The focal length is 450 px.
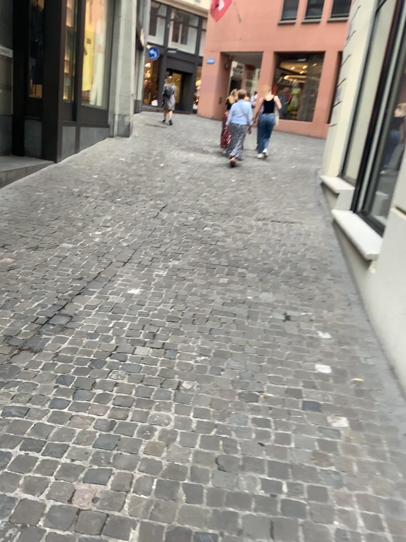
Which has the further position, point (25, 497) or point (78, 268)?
point (78, 268)

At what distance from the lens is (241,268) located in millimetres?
4270

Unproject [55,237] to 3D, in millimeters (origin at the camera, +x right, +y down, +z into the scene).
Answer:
(-1469, -278, 4469)

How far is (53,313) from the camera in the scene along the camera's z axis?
10.0 feet

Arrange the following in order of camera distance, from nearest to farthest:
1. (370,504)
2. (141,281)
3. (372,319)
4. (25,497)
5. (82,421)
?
(25,497), (370,504), (82,421), (372,319), (141,281)

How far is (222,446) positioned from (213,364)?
0.71 m

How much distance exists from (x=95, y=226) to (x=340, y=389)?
3.28m

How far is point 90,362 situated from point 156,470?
898mm

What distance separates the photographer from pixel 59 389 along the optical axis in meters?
2.25

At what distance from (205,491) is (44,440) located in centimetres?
71

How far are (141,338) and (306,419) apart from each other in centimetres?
114

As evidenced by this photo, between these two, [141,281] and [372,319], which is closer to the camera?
[372,319]

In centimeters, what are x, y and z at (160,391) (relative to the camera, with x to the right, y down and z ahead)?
(-22, 66, 233)

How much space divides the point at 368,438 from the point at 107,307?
1919 millimetres

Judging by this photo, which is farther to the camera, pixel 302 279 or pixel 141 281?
pixel 302 279

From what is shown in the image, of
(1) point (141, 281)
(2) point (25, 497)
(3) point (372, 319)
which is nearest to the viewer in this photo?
(2) point (25, 497)

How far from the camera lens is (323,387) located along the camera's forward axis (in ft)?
8.24

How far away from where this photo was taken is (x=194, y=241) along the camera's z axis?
4.88 m

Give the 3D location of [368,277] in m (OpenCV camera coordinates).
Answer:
(1.37, 0.10, 3.70)

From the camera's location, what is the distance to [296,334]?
3.13 metres

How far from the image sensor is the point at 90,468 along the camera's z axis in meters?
1.78

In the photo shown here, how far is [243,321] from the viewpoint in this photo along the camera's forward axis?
10.6 feet

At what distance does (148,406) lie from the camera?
219 cm
